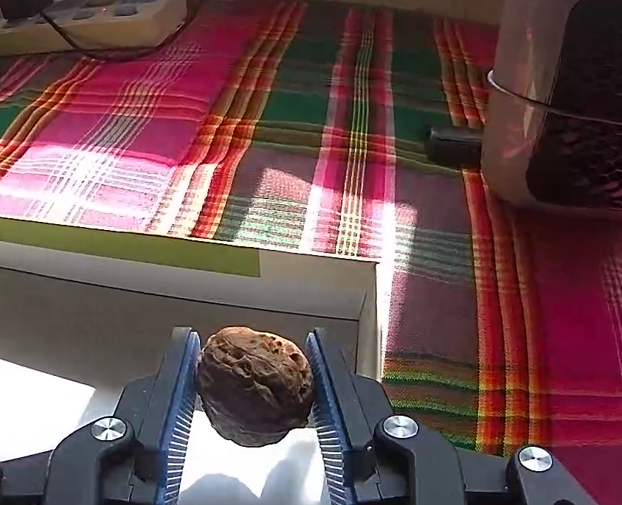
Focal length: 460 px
In this image, the depth of pixel (449,122) is roughly 254 mm.
The grey heater at (598,67) is at a depth of 139 mm.
The distance from the camera to pixel (83,37) is 295 mm.
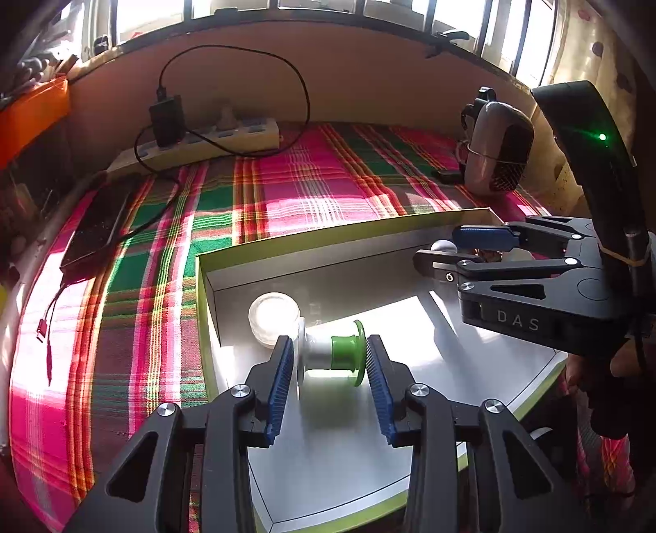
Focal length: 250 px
In this image, the depth of the green-and-white spool at (332,353) is roughly 109 mm.
Pixel (425,218) is at a depth of 173 mm.
The distance from the camera to pixel (136,231) is 185 mm.
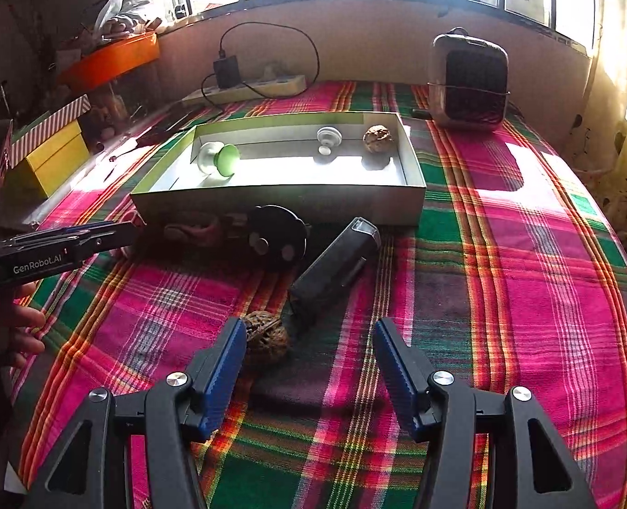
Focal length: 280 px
In this image, the depth of the loose walnut at (265,335) is roughly 129 mm.
The small heater at (469,79) is at a depth of 261 mm.
The distance from the camera to pixel (205,76) is 553 mm.
